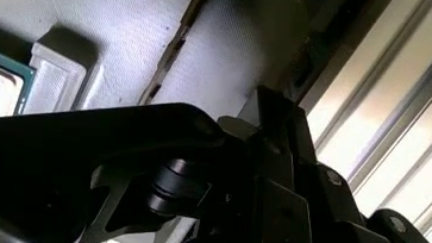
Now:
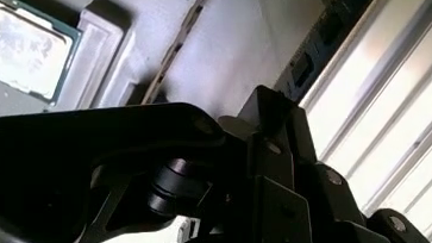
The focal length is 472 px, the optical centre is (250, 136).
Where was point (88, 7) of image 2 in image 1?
[41, 40]
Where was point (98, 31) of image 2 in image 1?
[55, 69]
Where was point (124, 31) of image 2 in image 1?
[88, 69]
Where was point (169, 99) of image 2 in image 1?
hidden
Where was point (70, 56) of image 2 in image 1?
[22, 99]
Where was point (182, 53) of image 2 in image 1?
[161, 94]
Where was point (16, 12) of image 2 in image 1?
out of view
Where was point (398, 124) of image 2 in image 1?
[422, 173]
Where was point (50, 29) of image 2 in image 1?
out of view
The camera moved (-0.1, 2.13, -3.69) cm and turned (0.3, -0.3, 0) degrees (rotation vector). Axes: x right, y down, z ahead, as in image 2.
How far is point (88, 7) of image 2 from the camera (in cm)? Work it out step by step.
In image 1: (41, 40)
Lens distortion: small
Without the rotation = (41, 40) rotated by (-0.3, 0.3, 0) degrees = (44, 43)
Disparity in x = 44 − 88 = -44 px
Pixels from centre = 44 − 250 = -206 px
Depth = (focal length × move right − pixels from centre × move ahead) / disparity = (472 × (-0.1) − (-206) × (-3.69)) / (-44) = (-47.2 − 760.14) / (-44) = -807.34 / (-44) = 18.3 cm
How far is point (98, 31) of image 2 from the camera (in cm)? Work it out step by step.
In image 1: (55, 69)
Lens distortion: small
Without the rotation = (55, 69) rotated by (-0.3, 0.3, 0) degrees = (58, 72)
Disparity in y = 72 − 31 = 41 px
Pixels from centre = 72 − 136 = -64 px
Depth = (focal length × move down − pixels from centre × move ahead) / disparity = (472 × 2.13 − (-64) × (-3.69)) / 41 = (1005.36 − 236.16) / 41 = 769.2 / 41 = 18.8 cm
